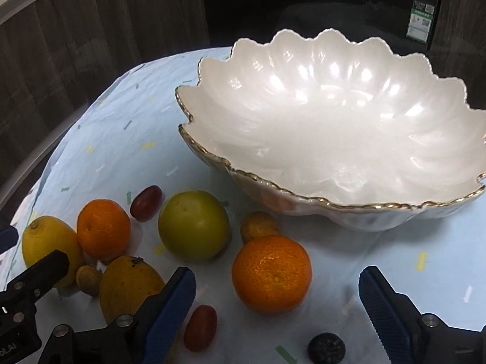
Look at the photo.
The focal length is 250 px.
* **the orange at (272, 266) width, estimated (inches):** 1.7
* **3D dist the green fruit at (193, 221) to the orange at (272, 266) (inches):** 2.1
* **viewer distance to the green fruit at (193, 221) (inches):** 5.5
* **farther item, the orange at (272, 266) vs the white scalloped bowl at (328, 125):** white scalloped bowl
